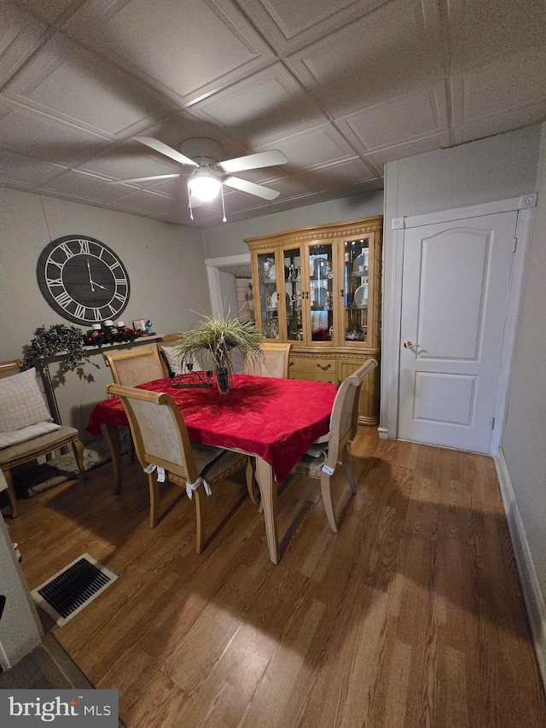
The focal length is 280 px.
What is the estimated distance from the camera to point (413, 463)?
2344 millimetres

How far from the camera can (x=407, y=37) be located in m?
1.14

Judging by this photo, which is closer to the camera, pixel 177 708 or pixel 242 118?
pixel 177 708

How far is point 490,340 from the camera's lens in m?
2.19

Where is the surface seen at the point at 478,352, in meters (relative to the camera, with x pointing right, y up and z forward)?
(1.65, 0.09, 2.25)

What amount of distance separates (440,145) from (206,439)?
259cm

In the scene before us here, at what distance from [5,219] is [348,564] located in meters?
3.58

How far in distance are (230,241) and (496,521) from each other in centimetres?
395

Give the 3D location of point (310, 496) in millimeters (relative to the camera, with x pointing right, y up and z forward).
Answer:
(277, -963, 2037)

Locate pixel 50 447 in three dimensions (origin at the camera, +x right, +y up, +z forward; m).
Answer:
(-1.68, -0.63, 2.12)

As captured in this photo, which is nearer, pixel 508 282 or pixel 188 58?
pixel 188 58

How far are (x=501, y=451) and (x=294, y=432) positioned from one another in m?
1.88

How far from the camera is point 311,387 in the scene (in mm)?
2006

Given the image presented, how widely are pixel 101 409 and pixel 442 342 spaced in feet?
8.84

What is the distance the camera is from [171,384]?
2275 millimetres

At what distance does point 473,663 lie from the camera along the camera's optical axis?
1082mm

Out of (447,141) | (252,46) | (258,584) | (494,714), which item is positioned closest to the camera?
(494,714)

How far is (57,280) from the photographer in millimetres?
2654

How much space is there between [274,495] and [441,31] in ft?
7.04

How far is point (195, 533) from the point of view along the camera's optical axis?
1775 millimetres

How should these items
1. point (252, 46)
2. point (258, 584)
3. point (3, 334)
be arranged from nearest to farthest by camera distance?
point (252, 46) < point (258, 584) < point (3, 334)

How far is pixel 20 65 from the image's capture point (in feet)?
3.88

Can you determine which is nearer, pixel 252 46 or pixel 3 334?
pixel 252 46
